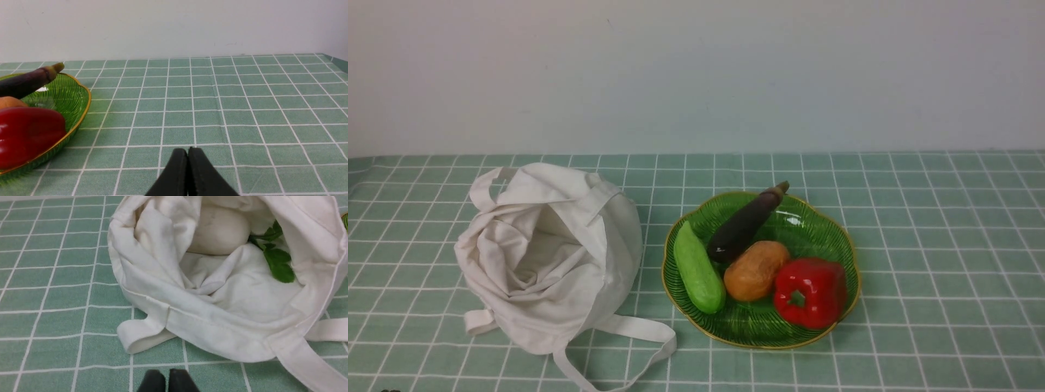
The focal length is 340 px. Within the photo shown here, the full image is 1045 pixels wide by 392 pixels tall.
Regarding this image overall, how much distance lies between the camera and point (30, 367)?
29.3 centimetres

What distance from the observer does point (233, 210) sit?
1.181 ft

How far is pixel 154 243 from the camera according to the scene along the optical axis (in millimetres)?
279

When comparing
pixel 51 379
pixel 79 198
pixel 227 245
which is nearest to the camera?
pixel 51 379

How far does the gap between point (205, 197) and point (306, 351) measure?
17.9 centimetres

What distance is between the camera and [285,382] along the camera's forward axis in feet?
0.932

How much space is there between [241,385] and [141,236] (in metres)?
0.147

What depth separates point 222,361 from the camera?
0.981ft

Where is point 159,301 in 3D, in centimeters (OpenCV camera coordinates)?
(-1.2, 0.6, 28.0)

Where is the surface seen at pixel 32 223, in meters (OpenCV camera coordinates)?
(-0.207, -0.103, 0.499)

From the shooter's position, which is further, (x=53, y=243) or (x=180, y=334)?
(x=53, y=243)

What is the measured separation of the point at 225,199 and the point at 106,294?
0.157 metres

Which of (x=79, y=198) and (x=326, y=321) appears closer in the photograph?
(x=326, y=321)

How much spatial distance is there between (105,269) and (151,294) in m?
0.142

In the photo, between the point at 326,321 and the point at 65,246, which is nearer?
the point at 326,321

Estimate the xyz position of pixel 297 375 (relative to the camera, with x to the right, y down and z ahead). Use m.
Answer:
(0.090, 0.060, 0.252)

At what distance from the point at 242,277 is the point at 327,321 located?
89 mm

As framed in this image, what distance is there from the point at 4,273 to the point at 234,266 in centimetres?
26.8

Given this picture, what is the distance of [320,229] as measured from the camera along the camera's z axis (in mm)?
291

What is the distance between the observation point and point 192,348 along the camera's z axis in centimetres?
31.0

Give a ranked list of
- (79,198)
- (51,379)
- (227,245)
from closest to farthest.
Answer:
1. (51,379)
2. (227,245)
3. (79,198)

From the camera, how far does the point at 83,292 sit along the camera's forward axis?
1.211 feet

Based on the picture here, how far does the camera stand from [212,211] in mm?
362
